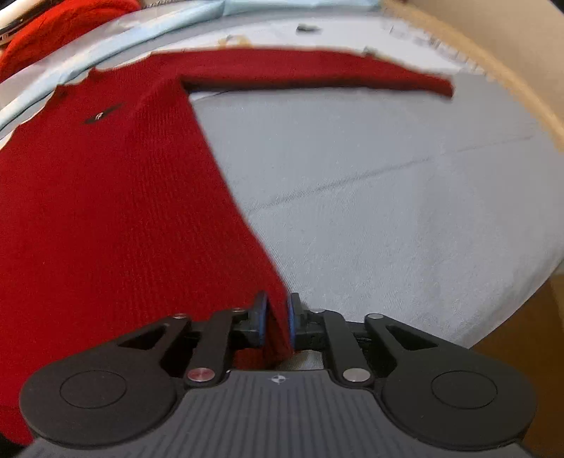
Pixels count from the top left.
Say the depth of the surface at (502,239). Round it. about 0.20 m
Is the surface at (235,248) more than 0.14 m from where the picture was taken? yes
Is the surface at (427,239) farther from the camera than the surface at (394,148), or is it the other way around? the surface at (394,148)
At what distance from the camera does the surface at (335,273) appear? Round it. about 0.19 m
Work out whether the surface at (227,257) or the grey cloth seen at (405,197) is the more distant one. the grey cloth seen at (405,197)
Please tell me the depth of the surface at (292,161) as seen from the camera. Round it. about 0.25 m
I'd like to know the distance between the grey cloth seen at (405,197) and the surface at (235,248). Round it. about 0.16 m
